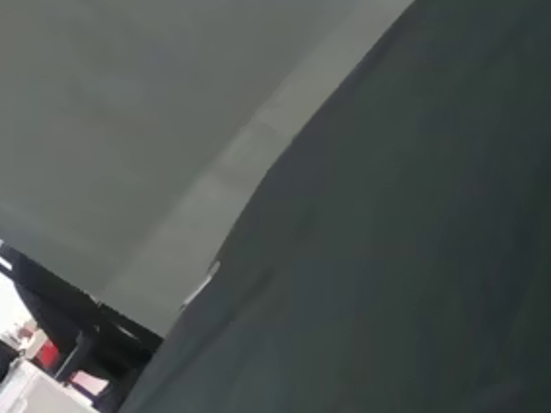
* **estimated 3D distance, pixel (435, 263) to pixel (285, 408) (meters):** 0.076
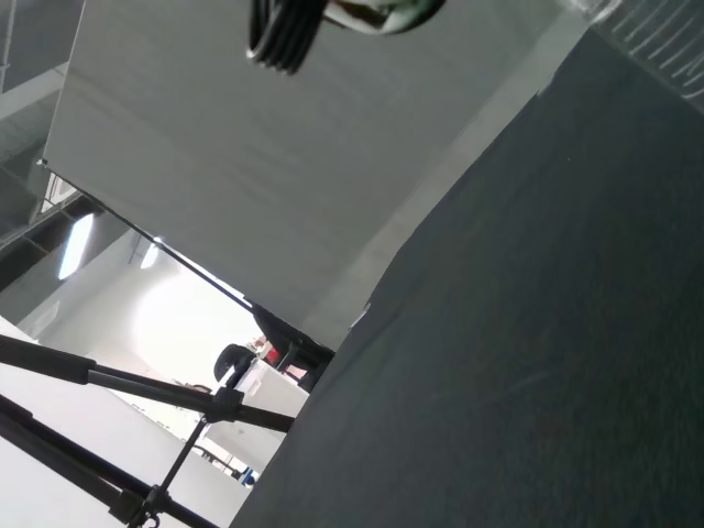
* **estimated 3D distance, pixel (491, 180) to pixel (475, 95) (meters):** 1.137
